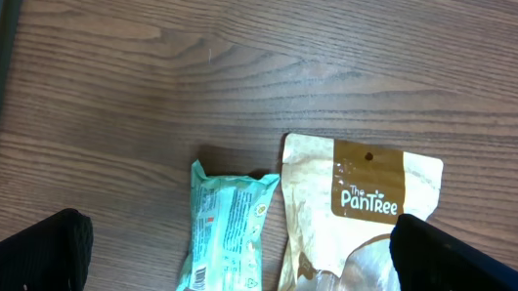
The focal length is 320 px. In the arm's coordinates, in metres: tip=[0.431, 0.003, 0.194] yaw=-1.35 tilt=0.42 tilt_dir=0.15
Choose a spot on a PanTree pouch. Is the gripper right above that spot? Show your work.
PanTree pouch: at (353, 184)
Going straight down, the gripper lands at: (230, 144)
Error right in the image ≈ 0.107 m
Error up in the image ≈ -0.031 m
Image right, in the arm's axes = (cos(yaw), sin(yaw)) = (cos(-1.35), sin(-1.35)) = (0.219, -0.976)
Image up, in the arm's axes = (-sin(yaw), cos(yaw)) = (0.976, 0.219)
Move = error right · image right + error up · image up = 0.107 · (0.219, -0.976) + (-0.031) · (0.976, 0.219) = (-0.007, -0.111) m
New position = tip + move = (0.431, 0.003) + (-0.007, -0.111) = (0.424, -0.108) m
Distance to move = √((-0.007)² + (-0.111)²) = 0.111 m
Lined up (within 0.02 m)? 0.111 ≥ 0.02, so no
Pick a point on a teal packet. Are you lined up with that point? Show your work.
Teal packet: at (230, 198)
Going straight down, the gripper lands at: (230, 144)
Error right in the image ≈ 0.000 m
Error up in the image ≈ -0.042 m
Image right, in the arm's axes = (cos(yaw), sin(yaw)) = (cos(-1.35), sin(-1.35)) = (0.219, -0.976)
Image up, in the arm's axes = (-sin(yaw), cos(yaw)) = (0.976, 0.219)
Move = error right · image right + error up · image up = 0.000 · (0.219, -0.976) + (-0.042) · (0.976, 0.219) = (-0.041, -0.009) m
New position = tip + move = (0.431, 0.003) + (-0.041, -0.009) = (0.390, -0.006) m
Distance to move = √((-0.041)² + (-0.009)²) = 0.042 m
Lined up (within 0.02 m)? 0.042 ≥ 0.02, so no
